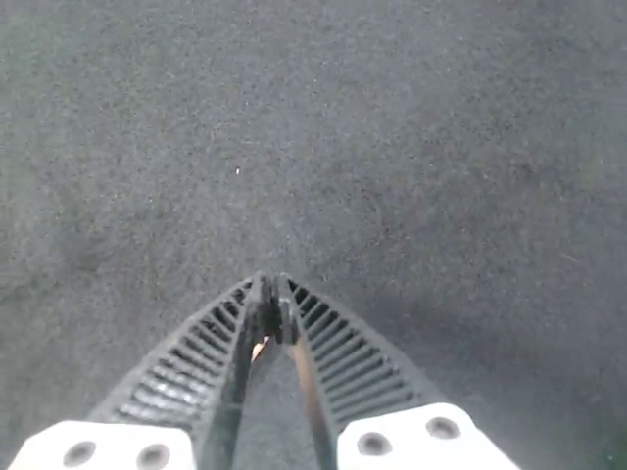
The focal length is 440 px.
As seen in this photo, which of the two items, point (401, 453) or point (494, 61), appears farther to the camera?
point (494, 61)

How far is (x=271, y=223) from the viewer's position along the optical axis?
0.512ft

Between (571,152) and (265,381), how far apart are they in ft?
0.407

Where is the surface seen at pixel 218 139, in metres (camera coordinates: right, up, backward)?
(-0.033, 0.033, -0.165)

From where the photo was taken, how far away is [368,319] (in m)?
0.145

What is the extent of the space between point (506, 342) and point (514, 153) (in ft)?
0.198

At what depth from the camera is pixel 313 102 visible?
0.161 metres

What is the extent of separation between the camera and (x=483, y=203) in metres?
0.145

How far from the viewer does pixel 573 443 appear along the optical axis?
0.427ft

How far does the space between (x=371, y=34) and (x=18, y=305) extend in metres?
0.165

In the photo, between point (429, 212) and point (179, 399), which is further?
point (429, 212)

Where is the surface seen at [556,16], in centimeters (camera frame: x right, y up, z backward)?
(8.4, 7.2, -15.1)

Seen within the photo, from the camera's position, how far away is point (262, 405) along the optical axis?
5.78 inches

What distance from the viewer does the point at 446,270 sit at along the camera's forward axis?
0.144 m

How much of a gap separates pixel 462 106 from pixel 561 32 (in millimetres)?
41

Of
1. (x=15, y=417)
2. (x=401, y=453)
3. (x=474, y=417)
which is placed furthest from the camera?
(x=15, y=417)

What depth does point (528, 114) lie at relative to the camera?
0.147 metres

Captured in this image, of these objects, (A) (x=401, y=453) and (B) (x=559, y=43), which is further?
(B) (x=559, y=43)

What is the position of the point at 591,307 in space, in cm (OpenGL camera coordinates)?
(8.6, -2.4, -13.5)

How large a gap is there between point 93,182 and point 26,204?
29mm

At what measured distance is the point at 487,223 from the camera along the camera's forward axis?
0.472 feet

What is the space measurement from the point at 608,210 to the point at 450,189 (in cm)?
4.8

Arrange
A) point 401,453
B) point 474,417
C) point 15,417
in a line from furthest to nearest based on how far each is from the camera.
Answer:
point 15,417
point 474,417
point 401,453
